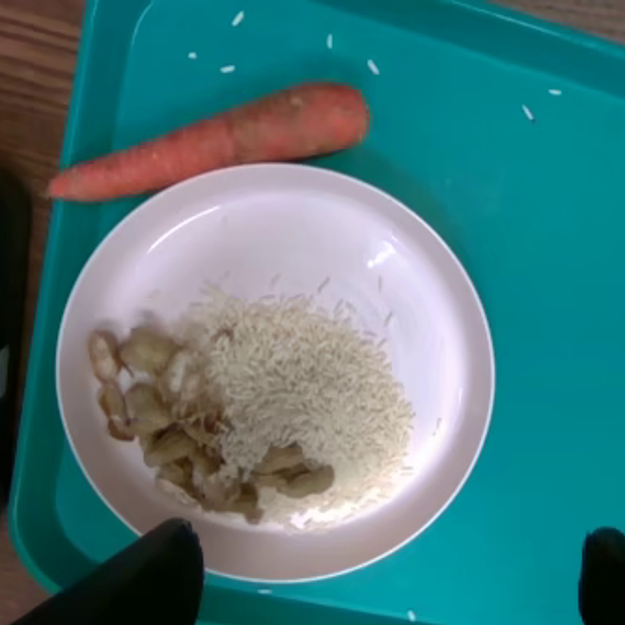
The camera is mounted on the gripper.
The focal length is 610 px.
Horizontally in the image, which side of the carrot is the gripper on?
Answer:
right
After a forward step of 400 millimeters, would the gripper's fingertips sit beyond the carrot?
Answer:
yes
